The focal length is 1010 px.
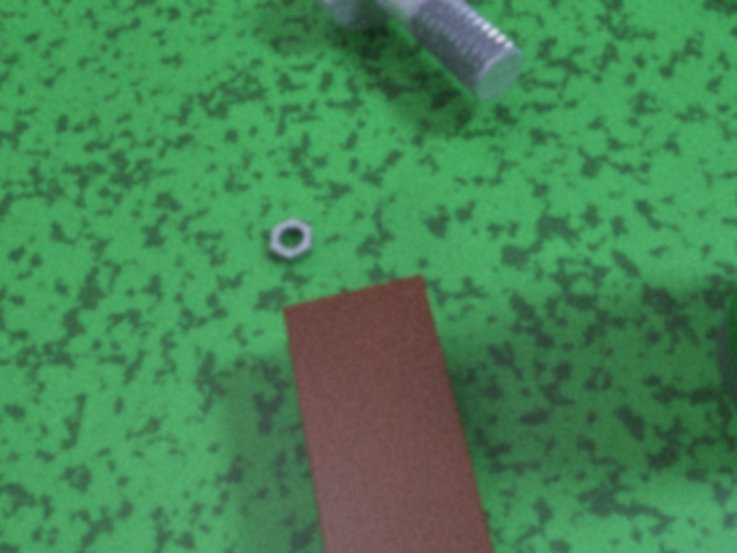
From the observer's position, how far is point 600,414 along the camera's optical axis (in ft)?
0.746

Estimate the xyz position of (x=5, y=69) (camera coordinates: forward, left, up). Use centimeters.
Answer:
(29.6, 10.8, 6.1)

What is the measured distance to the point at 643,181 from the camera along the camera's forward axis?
25.3 centimetres

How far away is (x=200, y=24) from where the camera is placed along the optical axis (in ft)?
0.967

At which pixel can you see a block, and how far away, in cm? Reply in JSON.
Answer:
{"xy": [390, 489], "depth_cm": 19.6}

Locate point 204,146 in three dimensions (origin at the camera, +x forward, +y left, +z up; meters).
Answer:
(0.274, 0.045, 0.035)

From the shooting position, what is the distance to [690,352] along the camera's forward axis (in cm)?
23.1

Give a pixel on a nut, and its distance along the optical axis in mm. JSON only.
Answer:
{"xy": [290, 232], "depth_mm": 256}

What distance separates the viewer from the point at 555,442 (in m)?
0.226

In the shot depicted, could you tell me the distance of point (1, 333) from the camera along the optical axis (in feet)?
0.839

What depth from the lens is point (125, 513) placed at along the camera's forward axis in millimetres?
231

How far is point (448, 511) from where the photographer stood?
19.2 cm
